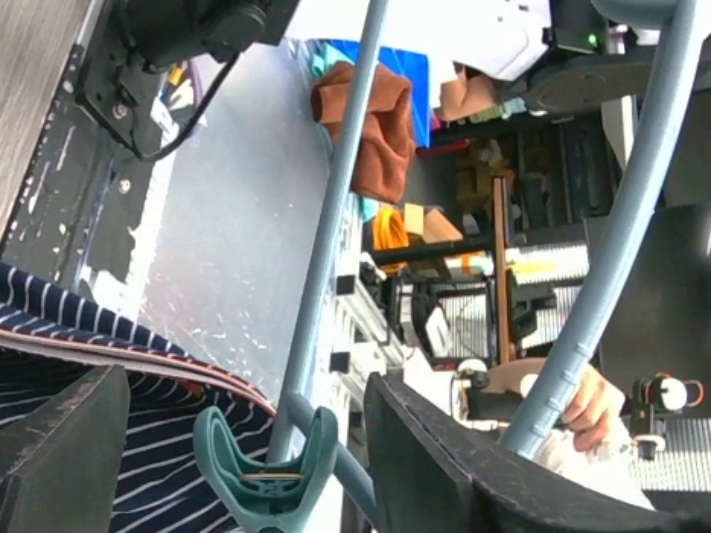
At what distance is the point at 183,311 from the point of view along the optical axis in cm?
53.6

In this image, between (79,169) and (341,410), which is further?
(341,410)

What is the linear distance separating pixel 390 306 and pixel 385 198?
311.5 cm

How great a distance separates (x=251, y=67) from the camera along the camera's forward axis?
72.7 centimetres

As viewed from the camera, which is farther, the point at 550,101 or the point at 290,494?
the point at 550,101

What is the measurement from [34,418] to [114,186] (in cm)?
40.0

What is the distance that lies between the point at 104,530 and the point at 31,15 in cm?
40.1

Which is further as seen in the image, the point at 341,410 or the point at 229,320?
the point at 341,410

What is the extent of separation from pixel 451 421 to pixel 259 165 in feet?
2.082

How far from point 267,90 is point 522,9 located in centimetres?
33.0

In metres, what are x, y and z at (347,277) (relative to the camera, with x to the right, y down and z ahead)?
(-0.014, 0.016, 0.894)

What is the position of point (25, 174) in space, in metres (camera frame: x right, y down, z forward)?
(-0.208, -0.059, 0.391)

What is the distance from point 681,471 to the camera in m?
3.865

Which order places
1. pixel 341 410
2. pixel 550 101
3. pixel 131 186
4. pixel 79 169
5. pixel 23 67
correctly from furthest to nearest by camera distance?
pixel 341 410, pixel 550 101, pixel 131 186, pixel 79 169, pixel 23 67

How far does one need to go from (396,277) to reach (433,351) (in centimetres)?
51.9

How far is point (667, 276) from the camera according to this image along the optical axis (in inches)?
171.26

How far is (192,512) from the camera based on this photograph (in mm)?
196

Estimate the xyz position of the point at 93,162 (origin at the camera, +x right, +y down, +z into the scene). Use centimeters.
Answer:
(-18.8, -7.5, 45.4)

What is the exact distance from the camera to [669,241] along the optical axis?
444.9 centimetres

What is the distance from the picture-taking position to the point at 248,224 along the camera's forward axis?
0.673 meters

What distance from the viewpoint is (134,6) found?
0.483 metres

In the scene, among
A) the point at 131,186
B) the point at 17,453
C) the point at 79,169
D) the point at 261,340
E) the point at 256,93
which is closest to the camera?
the point at 17,453

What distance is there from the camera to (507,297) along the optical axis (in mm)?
3016
